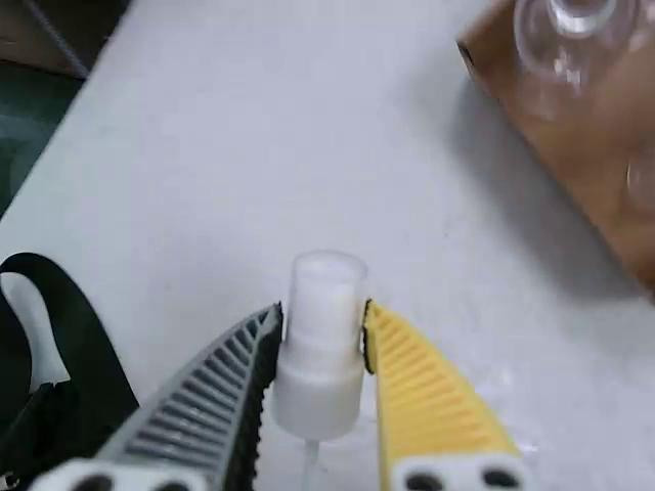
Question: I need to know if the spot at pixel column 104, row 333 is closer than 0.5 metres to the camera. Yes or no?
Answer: yes

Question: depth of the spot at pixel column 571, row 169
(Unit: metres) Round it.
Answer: ~0.24 metres

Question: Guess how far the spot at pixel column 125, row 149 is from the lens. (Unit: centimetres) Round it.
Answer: ~36 centimetres

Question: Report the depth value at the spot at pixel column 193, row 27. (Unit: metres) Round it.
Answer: ~0.32 metres

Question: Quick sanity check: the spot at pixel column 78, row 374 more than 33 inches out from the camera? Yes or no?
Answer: no

